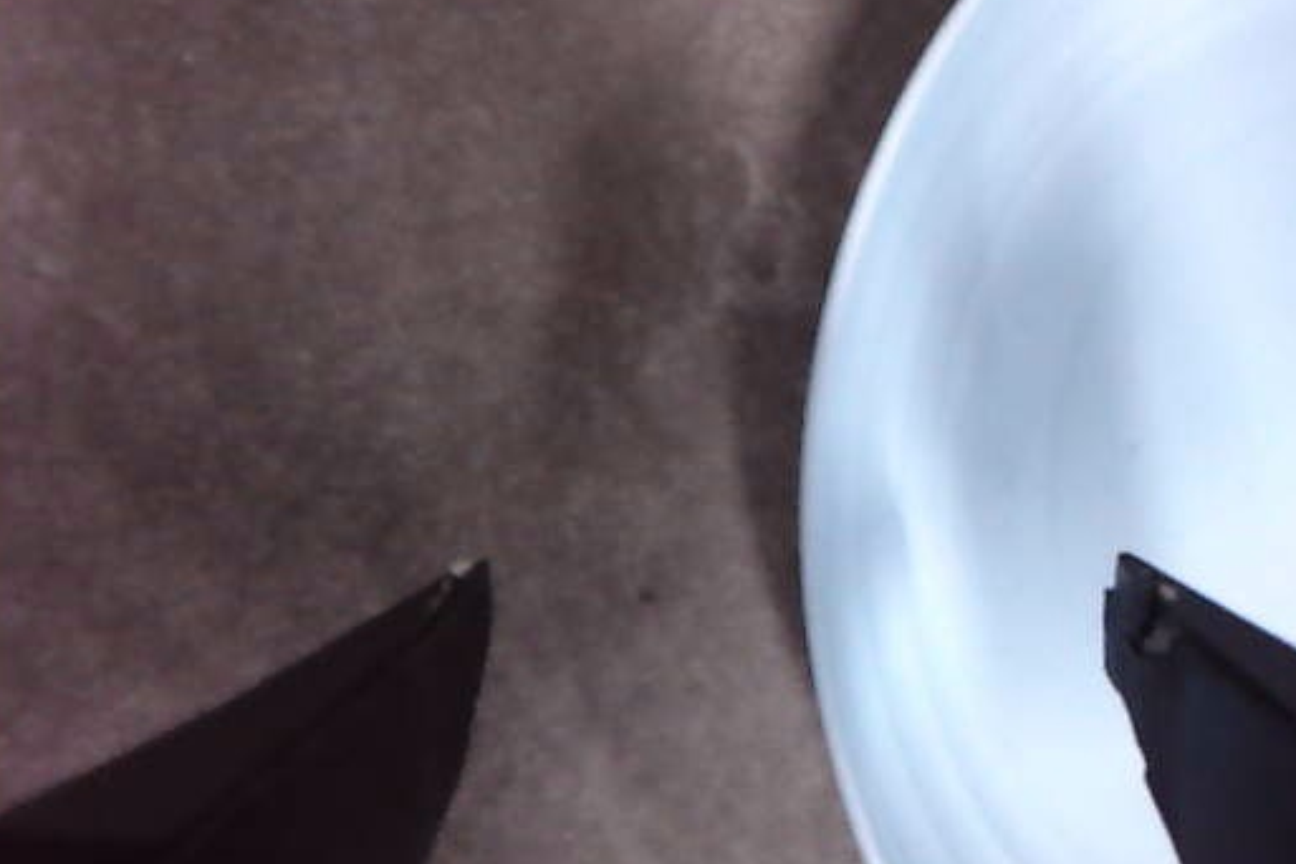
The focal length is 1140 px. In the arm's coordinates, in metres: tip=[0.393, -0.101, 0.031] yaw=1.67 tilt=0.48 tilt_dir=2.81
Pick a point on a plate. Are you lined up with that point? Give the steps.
Plate: pixel (1211, 276)
Spot straight below the gripper: (769, 580)
Gap right in the picture ≈ 0.063 m
Gap up in the picture ≈ 0.042 m
Picture right, in the arm's axes = (cos(yaw), sin(yaw)) = (cos(1.67), sin(1.67)) = (-0.099, 0.995)
Picture up, in the arm's axes = (-sin(yaw), cos(yaw)) = (-0.995, -0.099)
Move = gap right * picture right + gap up * picture up = 0.063 * (-0.099, 0.995) + 0.042 * (-0.995, -0.099) = (-0.048, 0.059) m
Goal = tip + move = (0.393, -0.101) + (-0.048, 0.059) = (0.345, -0.042) m
Length of the move = sqrt((-0.048)^2 + 0.059^2) = 0.076 m
Lined up (within 0.02 m)? 0.076 >= 0.02, so no
